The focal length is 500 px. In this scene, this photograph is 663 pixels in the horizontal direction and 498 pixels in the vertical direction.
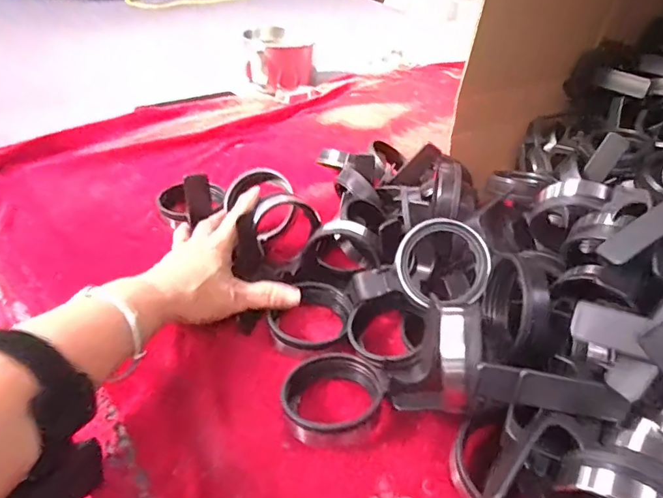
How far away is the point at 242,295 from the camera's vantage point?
15.97 inches

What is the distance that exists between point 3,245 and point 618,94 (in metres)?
0.671

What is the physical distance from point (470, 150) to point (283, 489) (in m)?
0.397

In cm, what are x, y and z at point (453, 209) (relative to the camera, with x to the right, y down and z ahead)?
(10.9, -3.5, 43.3)

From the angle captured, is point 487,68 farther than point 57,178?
No

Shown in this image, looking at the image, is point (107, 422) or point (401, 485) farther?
point (107, 422)

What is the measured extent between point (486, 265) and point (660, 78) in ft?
1.256

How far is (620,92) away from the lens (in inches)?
21.41

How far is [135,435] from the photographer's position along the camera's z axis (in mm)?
357

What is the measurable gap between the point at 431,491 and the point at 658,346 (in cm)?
17.0

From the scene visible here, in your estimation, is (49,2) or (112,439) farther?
(49,2)

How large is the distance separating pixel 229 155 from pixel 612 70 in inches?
19.12

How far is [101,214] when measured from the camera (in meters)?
0.569

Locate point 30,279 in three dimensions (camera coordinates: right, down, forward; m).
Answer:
(-0.269, 0.027, 0.482)

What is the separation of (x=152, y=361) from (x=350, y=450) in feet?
0.555

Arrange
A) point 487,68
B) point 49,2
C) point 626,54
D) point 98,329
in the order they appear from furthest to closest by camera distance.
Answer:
point 49,2 > point 626,54 > point 487,68 > point 98,329

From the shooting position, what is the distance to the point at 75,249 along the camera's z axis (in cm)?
51.8

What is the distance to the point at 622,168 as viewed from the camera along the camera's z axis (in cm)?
45.6

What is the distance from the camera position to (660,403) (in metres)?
0.273

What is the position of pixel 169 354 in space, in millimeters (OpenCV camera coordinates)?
(-126, 83, 407)

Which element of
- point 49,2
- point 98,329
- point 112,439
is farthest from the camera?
point 49,2

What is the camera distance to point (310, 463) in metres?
0.337

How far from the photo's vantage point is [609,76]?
54.9 cm
